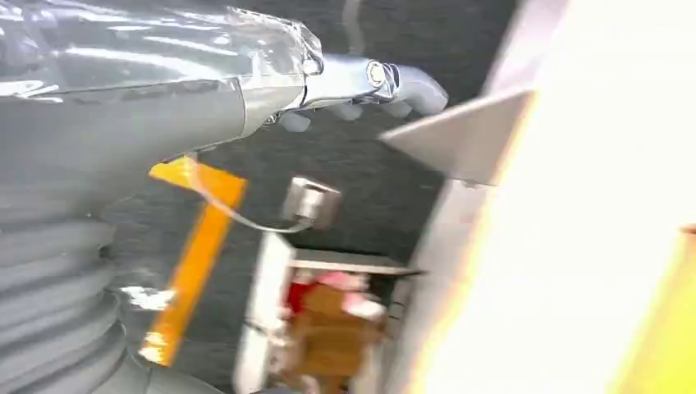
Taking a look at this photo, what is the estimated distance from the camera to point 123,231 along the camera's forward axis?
0.67 metres

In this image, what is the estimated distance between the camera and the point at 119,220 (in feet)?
2.19
